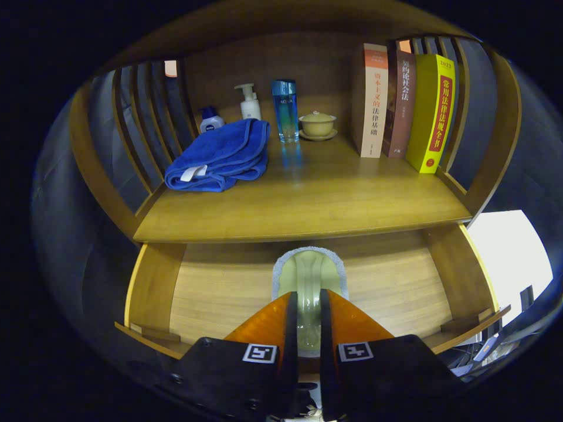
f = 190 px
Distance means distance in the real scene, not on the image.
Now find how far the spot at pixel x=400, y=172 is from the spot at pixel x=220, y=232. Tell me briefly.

12 inches or so.

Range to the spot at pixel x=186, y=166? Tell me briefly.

I'd estimate 12 inches.

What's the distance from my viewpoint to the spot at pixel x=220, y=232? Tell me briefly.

Close to 9 inches.

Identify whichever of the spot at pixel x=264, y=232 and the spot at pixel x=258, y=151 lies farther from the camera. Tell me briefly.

The spot at pixel x=258, y=151 is the more distant one.

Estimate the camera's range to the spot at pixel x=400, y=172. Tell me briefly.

Maybe 11 inches.

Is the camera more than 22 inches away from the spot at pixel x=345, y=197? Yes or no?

No

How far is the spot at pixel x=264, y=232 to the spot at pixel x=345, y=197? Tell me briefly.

About 5 inches apart.

